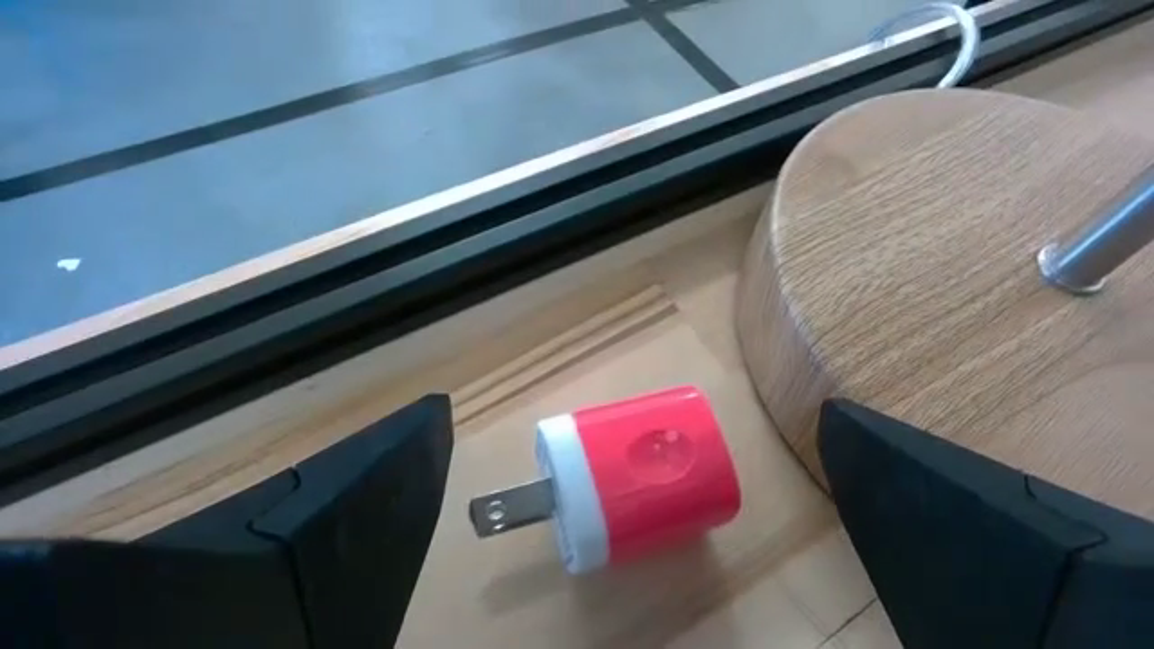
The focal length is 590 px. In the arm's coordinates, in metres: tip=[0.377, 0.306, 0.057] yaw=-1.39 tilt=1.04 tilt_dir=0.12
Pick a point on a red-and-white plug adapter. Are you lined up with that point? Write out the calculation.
Red-and-white plug adapter: pixel (635, 489)
Where the gripper would land, going straight down: (634, 433)
Error right in the image ≈ 0.000 m
Error up in the image ≈ -0.009 m
Image right, in the arm's axes = (cos(yaw), sin(yaw)) = (cos(-1.39), sin(-1.39)) = (0.180, -0.984)
Image up, in the arm's axes = (-sin(yaw), cos(yaw)) = (0.984, 0.180)
Move = error right × image right + error up × image up = 0.000 × (0.180, -0.984) + (-0.009) × (0.984, 0.180) = (-0.009, -0.002) m
Goal = tip + move = (0.377, 0.306) + (-0.009, -0.002) = (0.368, 0.304) m
Distance to move = √((-0.009)² + (-0.002)²) = 0.009 m
Lined up (within 0.02 m)? 0.009 < 0.02, so yes
